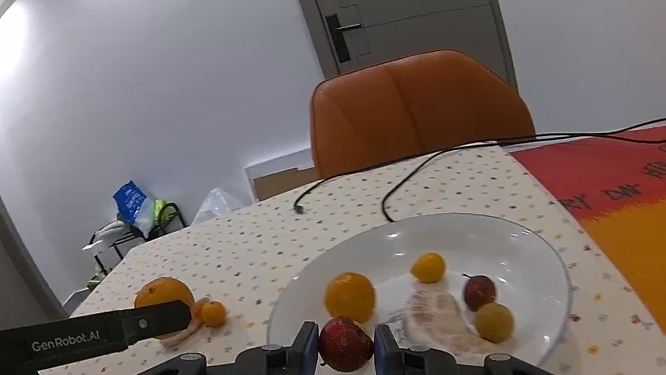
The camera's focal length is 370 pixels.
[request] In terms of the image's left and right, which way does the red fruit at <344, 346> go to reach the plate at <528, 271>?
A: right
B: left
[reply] A
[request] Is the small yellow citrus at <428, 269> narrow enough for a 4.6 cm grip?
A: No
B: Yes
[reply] B
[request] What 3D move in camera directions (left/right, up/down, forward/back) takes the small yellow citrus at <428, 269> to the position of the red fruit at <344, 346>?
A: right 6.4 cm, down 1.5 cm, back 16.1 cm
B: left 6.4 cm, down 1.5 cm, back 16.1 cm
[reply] B
